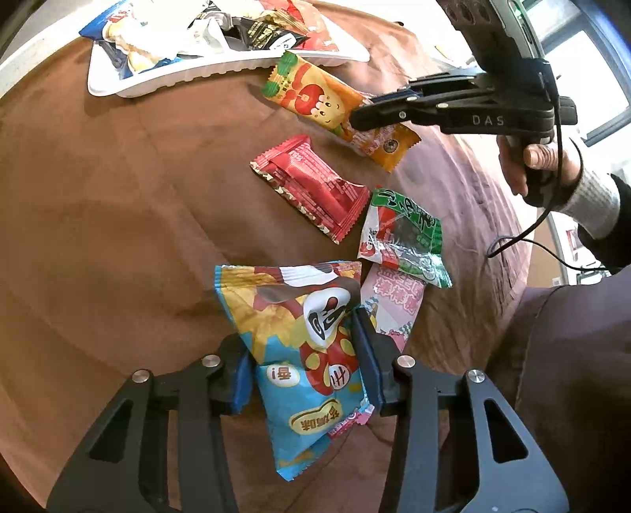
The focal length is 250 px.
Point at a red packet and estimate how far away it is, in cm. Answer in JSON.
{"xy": [334, 202], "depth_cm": 15.1}
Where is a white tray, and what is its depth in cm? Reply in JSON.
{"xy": [163, 75], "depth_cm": 11.3}
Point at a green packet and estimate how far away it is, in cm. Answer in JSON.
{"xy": [402, 237], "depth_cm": 16.1}
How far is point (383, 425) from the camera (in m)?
0.134
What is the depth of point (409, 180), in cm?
20.3
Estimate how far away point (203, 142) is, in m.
0.141
